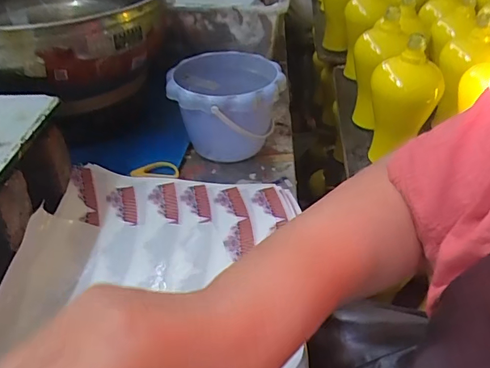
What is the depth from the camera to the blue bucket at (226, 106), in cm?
62.3
